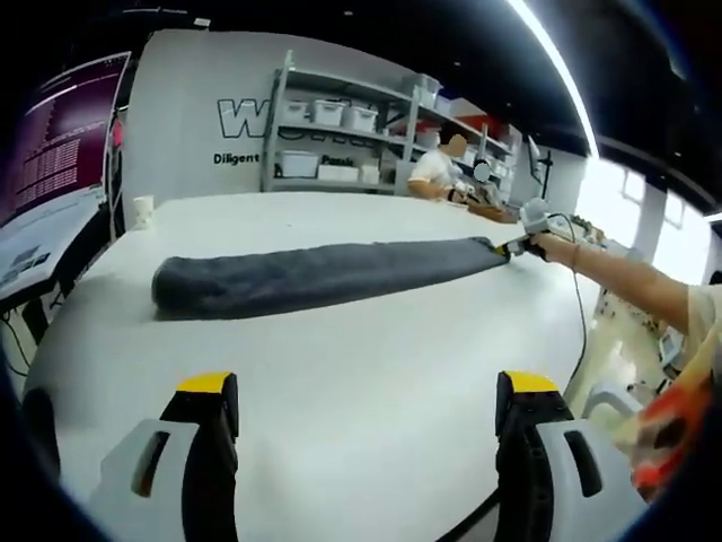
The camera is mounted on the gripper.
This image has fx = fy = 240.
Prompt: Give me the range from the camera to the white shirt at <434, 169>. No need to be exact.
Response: 1542 mm.

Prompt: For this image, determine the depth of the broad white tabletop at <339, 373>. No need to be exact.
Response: 196 mm.

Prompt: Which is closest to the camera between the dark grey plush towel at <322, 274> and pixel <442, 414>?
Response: Pixel <442, 414>.

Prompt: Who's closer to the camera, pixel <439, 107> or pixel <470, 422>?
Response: Pixel <470, 422>.

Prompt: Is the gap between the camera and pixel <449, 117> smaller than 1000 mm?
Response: No.

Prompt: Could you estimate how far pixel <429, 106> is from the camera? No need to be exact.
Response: 2378 mm.

